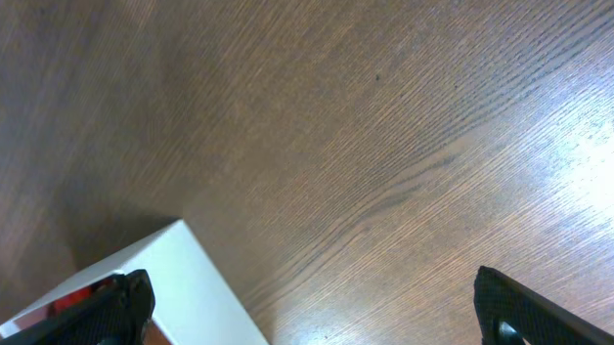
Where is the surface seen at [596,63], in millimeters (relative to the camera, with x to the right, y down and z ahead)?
(203, -77, 222)

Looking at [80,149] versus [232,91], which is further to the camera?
[80,149]

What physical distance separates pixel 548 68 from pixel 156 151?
343 mm

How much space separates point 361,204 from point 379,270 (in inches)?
2.79

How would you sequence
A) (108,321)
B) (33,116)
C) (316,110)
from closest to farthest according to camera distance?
1. (108,321)
2. (316,110)
3. (33,116)

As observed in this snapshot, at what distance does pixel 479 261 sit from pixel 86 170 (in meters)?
0.411

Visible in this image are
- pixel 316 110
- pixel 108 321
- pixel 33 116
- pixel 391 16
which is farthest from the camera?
pixel 33 116

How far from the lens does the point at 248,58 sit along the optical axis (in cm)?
27.0

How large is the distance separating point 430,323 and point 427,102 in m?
0.217

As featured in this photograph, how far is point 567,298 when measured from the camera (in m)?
0.279

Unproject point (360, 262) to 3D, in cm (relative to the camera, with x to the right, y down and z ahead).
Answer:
(5.2, 8.8, 31.0)

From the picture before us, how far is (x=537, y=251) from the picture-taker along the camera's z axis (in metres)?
0.272

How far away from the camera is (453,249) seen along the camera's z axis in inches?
11.27

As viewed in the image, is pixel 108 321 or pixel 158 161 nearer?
pixel 108 321

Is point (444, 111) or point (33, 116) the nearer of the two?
point (444, 111)

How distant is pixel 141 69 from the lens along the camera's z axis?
11.59 inches

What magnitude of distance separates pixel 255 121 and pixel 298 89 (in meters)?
0.049

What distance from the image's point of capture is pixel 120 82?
0.303 meters

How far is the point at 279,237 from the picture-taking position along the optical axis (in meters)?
0.320

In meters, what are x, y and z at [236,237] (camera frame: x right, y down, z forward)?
(-0.074, 0.068, 0.331)

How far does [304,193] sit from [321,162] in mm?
34

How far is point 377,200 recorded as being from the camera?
28.6cm

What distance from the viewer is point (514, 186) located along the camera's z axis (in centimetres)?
25.8
